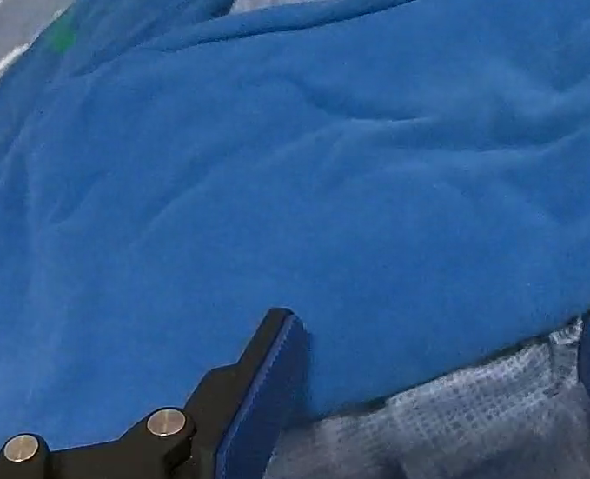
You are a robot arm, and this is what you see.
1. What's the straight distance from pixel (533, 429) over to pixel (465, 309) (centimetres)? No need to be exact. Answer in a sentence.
From pixel (533, 429) to pixel (465, 309) it is 3 cm.
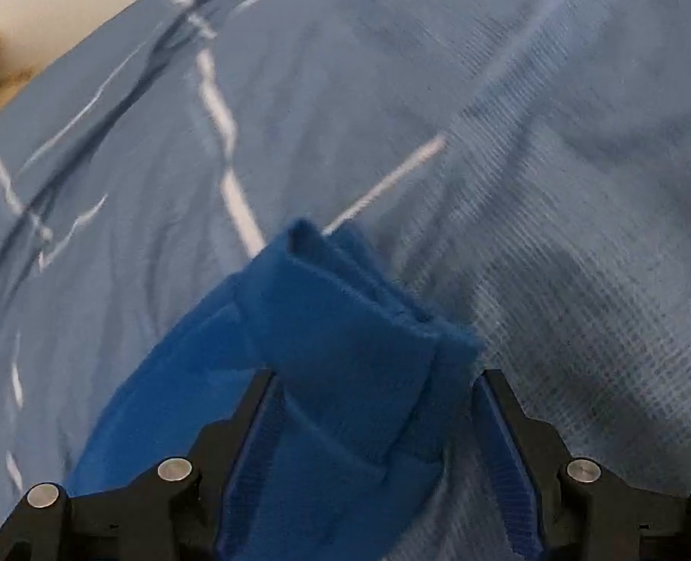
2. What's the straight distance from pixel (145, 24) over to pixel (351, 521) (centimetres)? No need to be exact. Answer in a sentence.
From pixel (145, 24) to pixel (351, 521) it is 64 cm.
